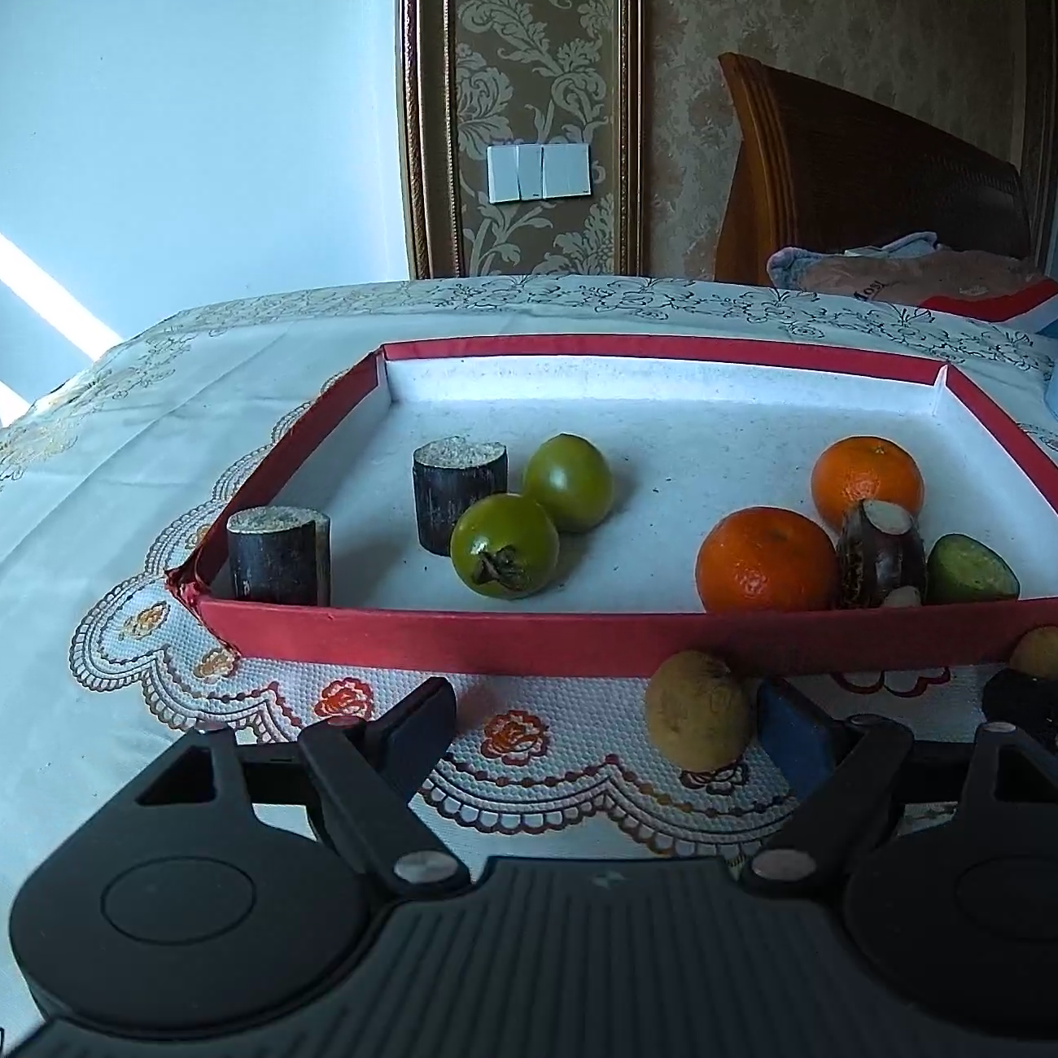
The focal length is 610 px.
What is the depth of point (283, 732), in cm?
15.1
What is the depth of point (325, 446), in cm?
24.6
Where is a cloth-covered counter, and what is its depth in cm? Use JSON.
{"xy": [125, 455], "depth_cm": 28.4}
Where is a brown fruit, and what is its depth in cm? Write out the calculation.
Position in the image: (696, 719)
Endpoints: (647, 682), (749, 744)
Apparent span = sqrt((749 - 647)**2 + (744 - 682)**2) = 119 px
Real span ~ 2.9 cm
Distance = focal length * real span / apparent span = 610 * 2.9 / 119 = 14.9 cm
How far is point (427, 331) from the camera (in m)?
0.416
